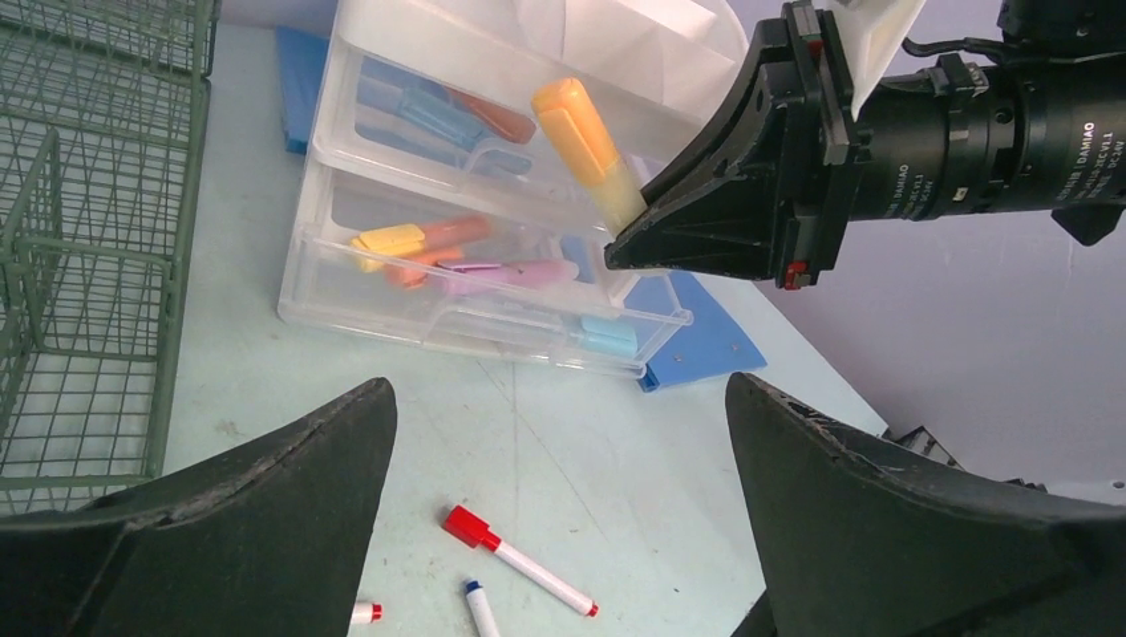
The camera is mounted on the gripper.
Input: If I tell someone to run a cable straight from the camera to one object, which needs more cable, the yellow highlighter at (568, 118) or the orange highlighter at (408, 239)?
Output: the orange highlighter
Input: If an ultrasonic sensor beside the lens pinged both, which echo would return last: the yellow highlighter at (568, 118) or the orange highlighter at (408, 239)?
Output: the orange highlighter
